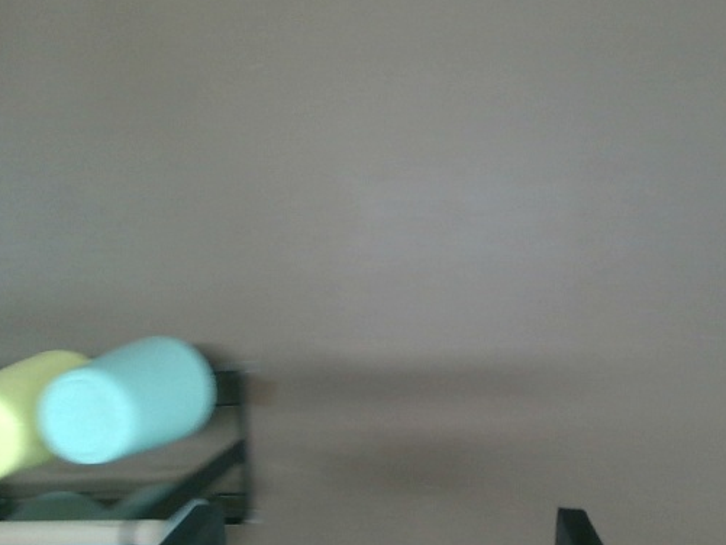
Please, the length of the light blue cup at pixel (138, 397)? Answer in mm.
112

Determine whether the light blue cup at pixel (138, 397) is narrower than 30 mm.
Nope

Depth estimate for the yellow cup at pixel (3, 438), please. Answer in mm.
316

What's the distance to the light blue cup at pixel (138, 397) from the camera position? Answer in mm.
341

